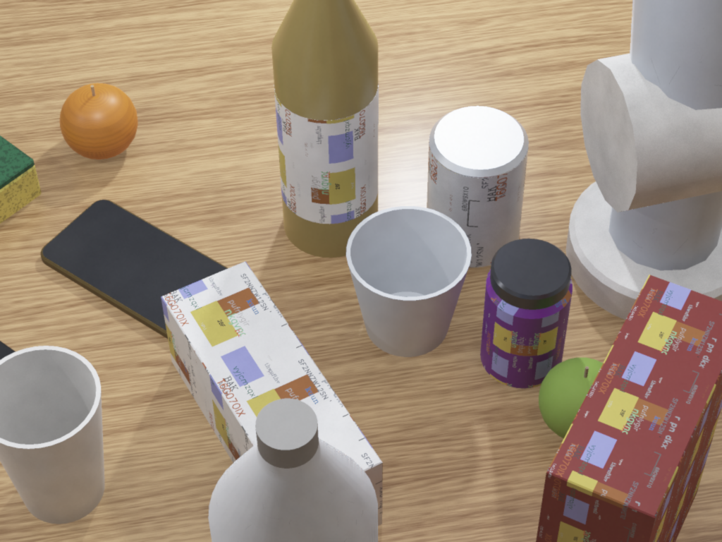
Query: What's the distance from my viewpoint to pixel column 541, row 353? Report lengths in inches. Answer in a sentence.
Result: I'd say 43.6 inches.
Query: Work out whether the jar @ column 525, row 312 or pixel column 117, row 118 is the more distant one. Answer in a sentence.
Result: Pixel column 117, row 118 sits farther back.
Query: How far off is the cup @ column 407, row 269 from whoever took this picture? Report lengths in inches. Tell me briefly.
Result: 46.6 inches, roughly.
